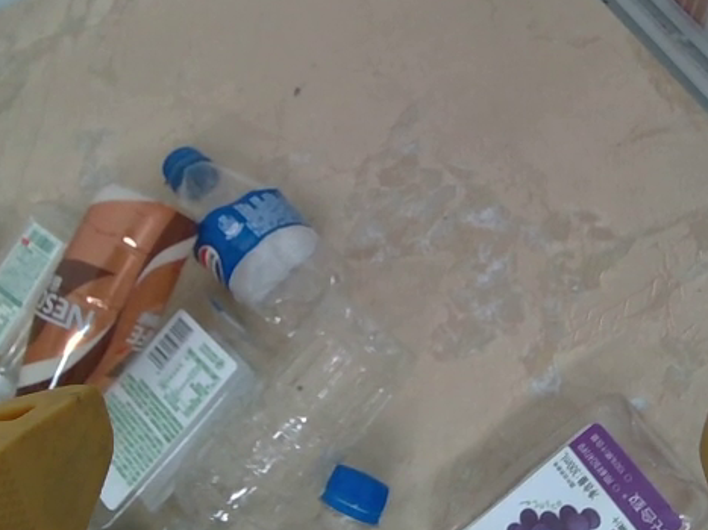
> Should the purple grape label at (595, 447) be slid right or left to be centred horizontally, assuming the camera doesn't move? Answer in JSON.
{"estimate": "left"}
> In the photo, does the blue label at (234, 227) lie right or left of the purple grape label at (595, 447)? Answer in JSON.
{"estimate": "left"}
> Which direction in the image, down or up, should the purple grape label at (595, 447) be moved toward the blue label at (234, 227)? Answer in JSON.
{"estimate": "up"}
